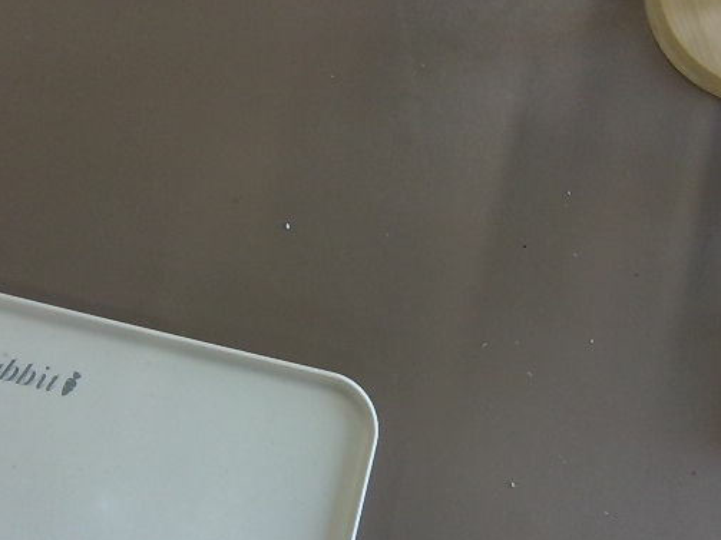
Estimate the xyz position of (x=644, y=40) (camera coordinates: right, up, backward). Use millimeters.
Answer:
(181, 147, -427)

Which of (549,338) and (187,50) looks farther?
(187,50)

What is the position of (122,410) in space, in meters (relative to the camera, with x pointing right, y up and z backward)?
(-0.148, -0.087, -0.410)

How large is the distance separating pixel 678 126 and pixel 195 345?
1.088 ft

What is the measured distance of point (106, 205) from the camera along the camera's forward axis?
16.98 inches

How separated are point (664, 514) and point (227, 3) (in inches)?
16.65

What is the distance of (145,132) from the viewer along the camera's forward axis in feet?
1.433

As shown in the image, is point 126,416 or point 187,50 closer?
point 126,416

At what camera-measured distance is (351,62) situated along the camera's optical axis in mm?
436

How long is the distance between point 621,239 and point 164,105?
11.99 inches

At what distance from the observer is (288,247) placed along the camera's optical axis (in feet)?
1.381

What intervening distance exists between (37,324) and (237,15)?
239mm

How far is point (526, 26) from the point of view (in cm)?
43.2

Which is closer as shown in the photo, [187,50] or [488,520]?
[488,520]

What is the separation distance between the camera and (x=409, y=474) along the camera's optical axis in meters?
0.397

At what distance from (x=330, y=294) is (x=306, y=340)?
32mm

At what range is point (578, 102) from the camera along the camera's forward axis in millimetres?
423

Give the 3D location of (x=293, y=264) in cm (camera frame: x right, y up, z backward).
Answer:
(-4.2, 0.4, -41.9)

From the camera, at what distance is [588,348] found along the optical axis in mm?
401

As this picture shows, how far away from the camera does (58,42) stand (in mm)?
449

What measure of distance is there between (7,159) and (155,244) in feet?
0.380
